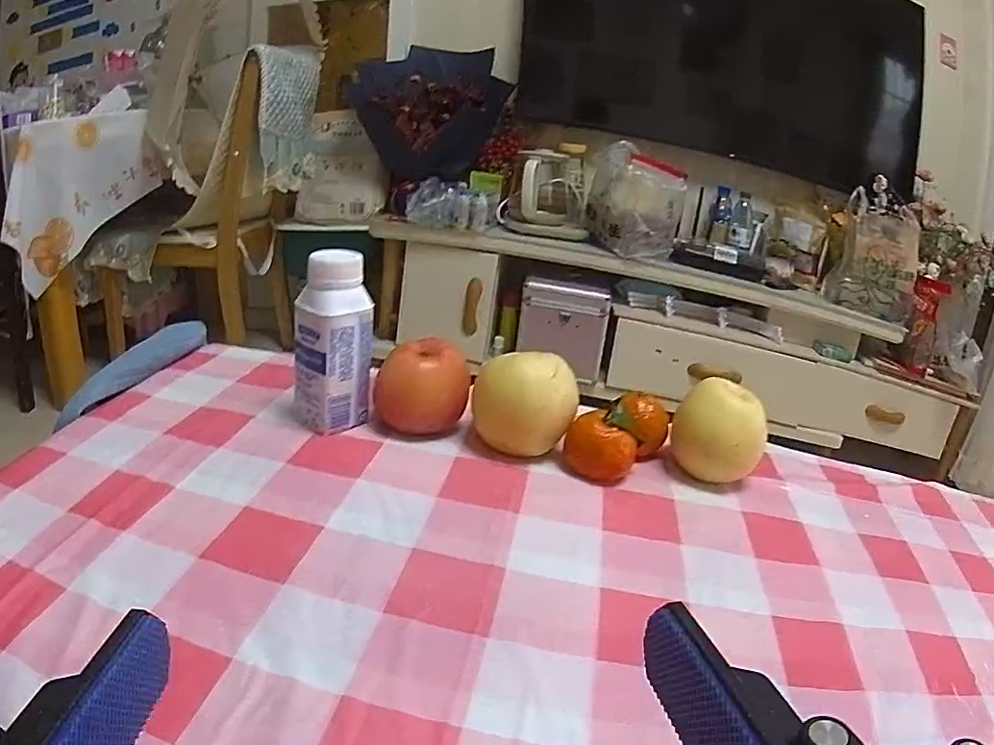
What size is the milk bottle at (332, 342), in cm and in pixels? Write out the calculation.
Real size: about 13.8 cm
Opposite edges: (330, 433), (336, 249)
Size in the image = sqrt((336 - 330)^2 + (433 - 249)^2) = 184 px
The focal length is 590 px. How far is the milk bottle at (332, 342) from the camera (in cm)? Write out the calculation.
Distance from the camera = focal length * real size / size in the image = 590 * 13.8 / 184 = 44.2 cm
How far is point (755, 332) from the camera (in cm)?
129.5
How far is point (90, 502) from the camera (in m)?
0.35
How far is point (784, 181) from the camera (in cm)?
130.6
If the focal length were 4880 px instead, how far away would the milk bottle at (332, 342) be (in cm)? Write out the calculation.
Distance from the camera = focal length * real size / size in the image = 4880 * 13.8 / 184 = 366.0 cm
